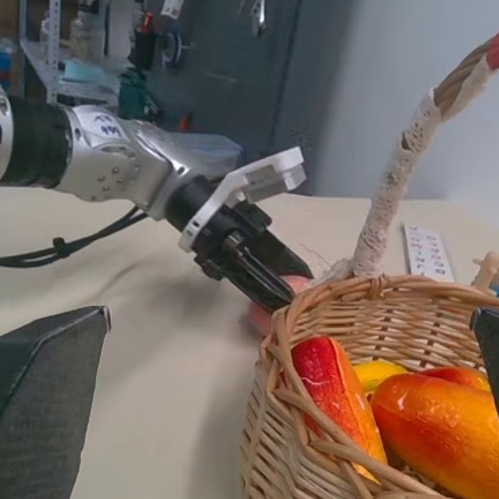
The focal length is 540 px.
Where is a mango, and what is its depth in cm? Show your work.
Location: (440, 424)
Opposite edges: (442, 486), (471, 387)
Size in pixels = sqrt((471 - 442)**2 + (486 - 387)**2) = 103 px
Real size ~ 4.8 cm
Distance from the camera = focal length * real size / size in pixels = 540 * 4.8 / 103 = 25.2 cm
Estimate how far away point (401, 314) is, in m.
0.346
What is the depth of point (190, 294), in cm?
46.6
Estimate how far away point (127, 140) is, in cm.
37.4
